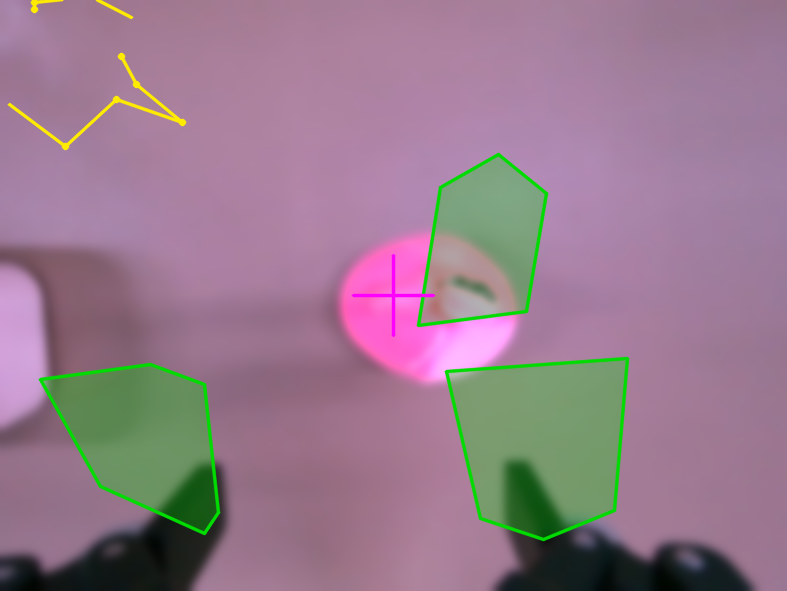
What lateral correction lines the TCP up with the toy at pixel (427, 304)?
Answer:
right: 1.6 inches
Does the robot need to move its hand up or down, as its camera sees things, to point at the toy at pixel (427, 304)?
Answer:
up
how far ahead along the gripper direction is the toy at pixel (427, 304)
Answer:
10.3 inches
